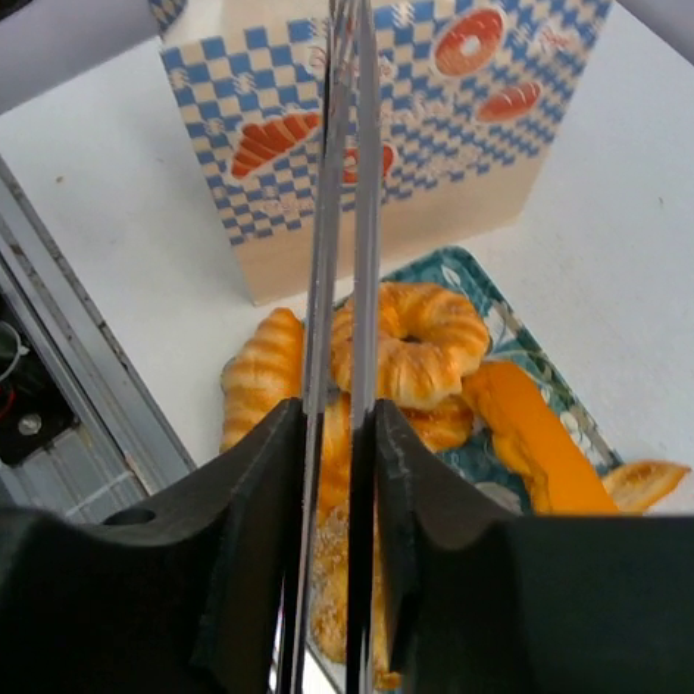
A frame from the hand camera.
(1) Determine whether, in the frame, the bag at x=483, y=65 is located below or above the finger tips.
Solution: above
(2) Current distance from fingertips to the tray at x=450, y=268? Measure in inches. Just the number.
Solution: 17.1
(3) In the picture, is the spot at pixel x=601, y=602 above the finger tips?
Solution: no
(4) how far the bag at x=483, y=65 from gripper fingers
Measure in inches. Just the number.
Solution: 12.1
